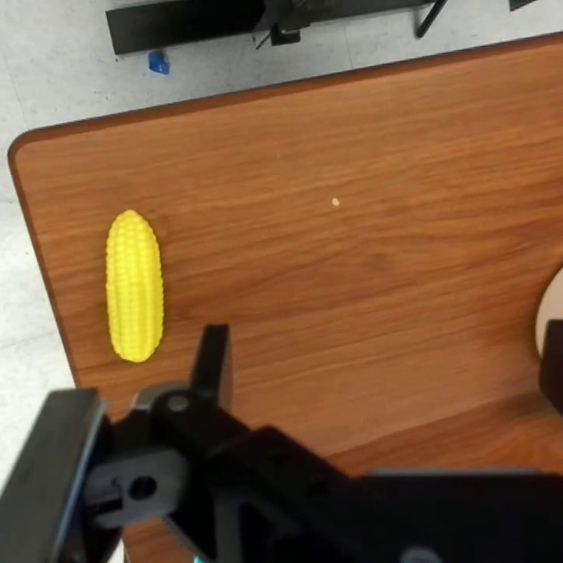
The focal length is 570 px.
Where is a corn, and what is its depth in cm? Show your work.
Position in the image: (134, 292)
Endpoints: (130, 210), (138, 362)
Size in the image = √((138 − 130)² + (362 − 210)²) = 152 px
Real size ≈ 9.5 cm
Depth = focal length × real size / size in the image = 570 × 9.5 / 152 = 35.6 cm
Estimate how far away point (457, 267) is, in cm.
40.6
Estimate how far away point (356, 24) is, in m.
1.03
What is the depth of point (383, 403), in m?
0.42
